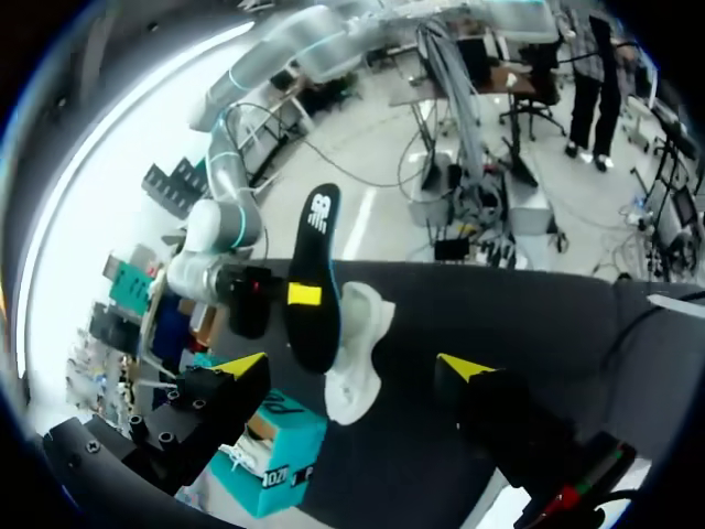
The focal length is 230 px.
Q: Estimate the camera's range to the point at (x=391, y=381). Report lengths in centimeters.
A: 42.6 cm, roughly.
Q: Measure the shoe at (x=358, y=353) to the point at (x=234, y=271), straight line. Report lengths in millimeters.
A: Approximately 251 mm.
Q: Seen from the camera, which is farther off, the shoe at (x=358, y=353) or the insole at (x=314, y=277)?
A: The more distant is the shoe.
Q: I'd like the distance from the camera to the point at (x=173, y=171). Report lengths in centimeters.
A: I'd estimate 180.0 cm.
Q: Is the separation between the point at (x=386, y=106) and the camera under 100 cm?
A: No
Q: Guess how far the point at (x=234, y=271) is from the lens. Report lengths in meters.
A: Estimated at 0.307 m.
